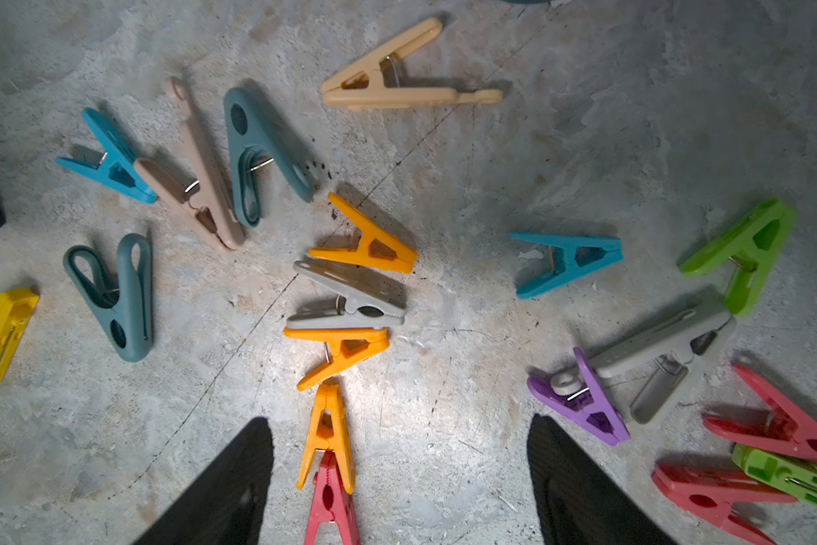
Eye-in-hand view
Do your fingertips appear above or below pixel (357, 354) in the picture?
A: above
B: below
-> B: below
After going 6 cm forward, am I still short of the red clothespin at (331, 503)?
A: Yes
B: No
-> B: No
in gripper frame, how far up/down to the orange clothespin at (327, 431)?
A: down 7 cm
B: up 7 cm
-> A: down 7 cm
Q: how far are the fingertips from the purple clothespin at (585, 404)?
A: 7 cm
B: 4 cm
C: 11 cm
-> C: 11 cm
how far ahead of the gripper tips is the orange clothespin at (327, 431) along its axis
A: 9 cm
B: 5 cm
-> B: 5 cm
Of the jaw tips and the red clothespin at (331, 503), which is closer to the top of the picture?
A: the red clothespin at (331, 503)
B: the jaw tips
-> B: the jaw tips
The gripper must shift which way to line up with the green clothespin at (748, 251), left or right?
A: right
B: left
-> A: right
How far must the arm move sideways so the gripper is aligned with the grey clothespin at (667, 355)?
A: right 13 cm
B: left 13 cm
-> A: right 13 cm
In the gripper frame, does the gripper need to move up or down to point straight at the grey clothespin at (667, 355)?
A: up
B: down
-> B: down
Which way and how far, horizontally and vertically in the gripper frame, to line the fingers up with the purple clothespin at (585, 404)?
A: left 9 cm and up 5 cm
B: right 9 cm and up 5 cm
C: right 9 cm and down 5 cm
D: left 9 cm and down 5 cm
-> C: right 9 cm and down 5 cm
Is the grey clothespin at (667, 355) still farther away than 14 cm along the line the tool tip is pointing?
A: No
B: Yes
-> A: No
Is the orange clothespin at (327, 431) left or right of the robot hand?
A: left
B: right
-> A: left
